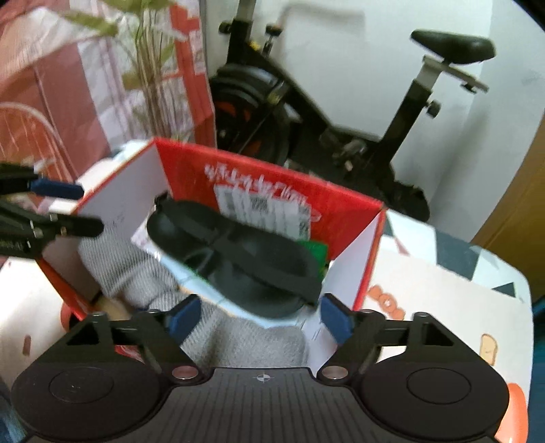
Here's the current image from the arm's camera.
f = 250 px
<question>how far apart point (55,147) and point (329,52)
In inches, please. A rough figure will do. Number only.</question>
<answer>37</answer>
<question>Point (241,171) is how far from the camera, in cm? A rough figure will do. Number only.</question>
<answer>28</answer>
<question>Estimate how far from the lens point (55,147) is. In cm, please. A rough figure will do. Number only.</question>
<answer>38</answer>
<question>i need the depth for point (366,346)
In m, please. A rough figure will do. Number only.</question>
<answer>0.07</answer>
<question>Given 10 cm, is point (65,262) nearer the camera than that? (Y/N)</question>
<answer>N.</answer>
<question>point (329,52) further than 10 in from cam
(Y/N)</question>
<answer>Y.</answer>
